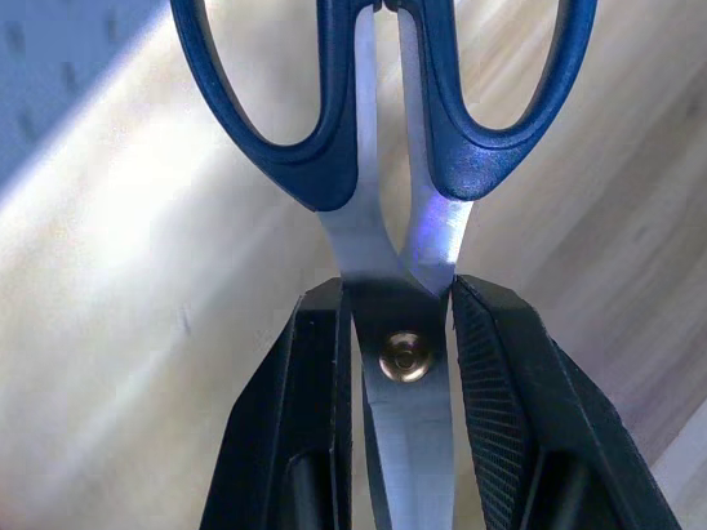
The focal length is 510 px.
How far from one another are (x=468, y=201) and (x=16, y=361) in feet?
0.624

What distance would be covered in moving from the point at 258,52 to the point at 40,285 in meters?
0.127

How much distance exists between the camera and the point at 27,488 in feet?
0.606

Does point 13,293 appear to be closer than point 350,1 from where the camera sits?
No

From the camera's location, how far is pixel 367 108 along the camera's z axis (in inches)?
3.39

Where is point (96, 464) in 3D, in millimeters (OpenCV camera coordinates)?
(-92, 72, 181)

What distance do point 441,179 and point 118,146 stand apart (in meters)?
0.164

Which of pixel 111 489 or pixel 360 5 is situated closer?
pixel 360 5

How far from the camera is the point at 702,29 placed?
0.165 metres

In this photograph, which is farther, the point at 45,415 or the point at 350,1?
the point at 45,415

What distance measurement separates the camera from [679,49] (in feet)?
0.544

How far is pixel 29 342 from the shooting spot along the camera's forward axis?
0.640ft

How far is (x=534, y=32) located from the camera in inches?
6.91

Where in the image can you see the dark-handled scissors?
(388, 132)

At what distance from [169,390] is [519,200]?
138 millimetres

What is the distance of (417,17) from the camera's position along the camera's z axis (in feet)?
0.275

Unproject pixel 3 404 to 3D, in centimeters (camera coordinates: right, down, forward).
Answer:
(-13.4, 5.3, 19.3)

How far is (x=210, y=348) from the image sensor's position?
18.0 centimetres
